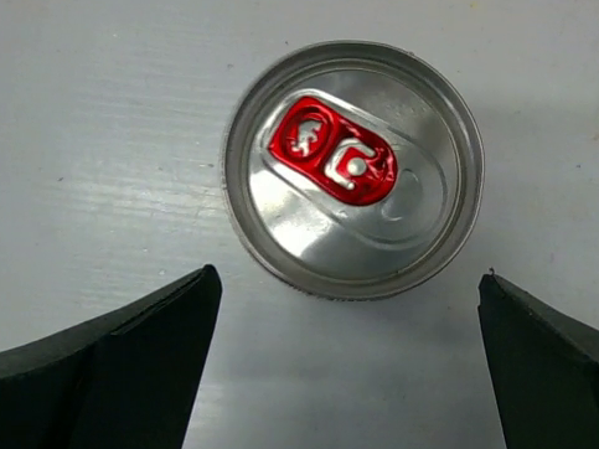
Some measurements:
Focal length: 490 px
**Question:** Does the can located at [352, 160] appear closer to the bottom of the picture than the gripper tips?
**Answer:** No.

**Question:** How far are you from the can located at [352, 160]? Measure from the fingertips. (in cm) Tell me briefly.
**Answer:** From the fingertips, the distance to the can located at [352, 160] comes to 6.2 cm.

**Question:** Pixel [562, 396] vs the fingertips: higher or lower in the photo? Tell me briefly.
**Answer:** In the photo, pixel [562, 396] appears lower than the fingertips.

